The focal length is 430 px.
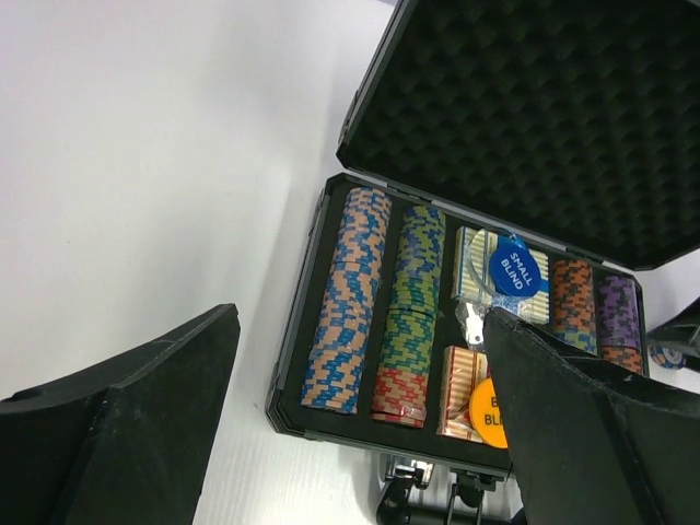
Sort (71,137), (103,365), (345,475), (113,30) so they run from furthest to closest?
(113,30), (71,137), (345,475), (103,365)

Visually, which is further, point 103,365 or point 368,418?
point 368,418

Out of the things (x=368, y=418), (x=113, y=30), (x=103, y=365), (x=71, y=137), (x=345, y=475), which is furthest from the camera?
(x=113, y=30)

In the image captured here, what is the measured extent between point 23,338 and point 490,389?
0.332 meters

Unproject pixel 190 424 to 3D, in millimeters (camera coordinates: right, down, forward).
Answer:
(-43, 42, 110)

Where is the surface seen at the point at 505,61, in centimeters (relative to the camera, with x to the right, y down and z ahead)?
(9.9, -13.2, 27.8)

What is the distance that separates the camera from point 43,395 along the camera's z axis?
72mm

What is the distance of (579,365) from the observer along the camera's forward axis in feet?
0.300

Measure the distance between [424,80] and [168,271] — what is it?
24.2cm

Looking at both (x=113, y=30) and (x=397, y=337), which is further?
(x=113, y=30)

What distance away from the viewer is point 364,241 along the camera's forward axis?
32.6cm

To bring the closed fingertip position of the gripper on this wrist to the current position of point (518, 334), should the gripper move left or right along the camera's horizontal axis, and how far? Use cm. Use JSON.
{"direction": "right", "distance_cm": 4.4}

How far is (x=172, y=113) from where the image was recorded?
388 mm

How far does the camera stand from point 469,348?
335 mm

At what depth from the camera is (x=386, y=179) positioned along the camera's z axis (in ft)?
1.198

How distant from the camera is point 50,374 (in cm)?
29.2

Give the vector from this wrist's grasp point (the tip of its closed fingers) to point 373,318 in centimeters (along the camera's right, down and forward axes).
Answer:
(1.3, 2.3, 17.4)

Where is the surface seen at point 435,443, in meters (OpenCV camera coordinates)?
(0.058, 0.129, 0.305)

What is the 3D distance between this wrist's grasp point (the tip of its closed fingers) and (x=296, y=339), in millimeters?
163

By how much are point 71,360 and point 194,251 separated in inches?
4.59

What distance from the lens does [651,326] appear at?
480 mm

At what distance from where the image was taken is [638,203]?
0.371m

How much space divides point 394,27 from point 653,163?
234mm

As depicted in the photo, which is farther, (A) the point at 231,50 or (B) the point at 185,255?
(A) the point at 231,50

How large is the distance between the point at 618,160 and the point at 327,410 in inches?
11.64

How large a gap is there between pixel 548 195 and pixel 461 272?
0.362 ft

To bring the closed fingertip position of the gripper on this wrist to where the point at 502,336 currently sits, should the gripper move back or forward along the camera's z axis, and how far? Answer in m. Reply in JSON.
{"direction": "back", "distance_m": 0.020}
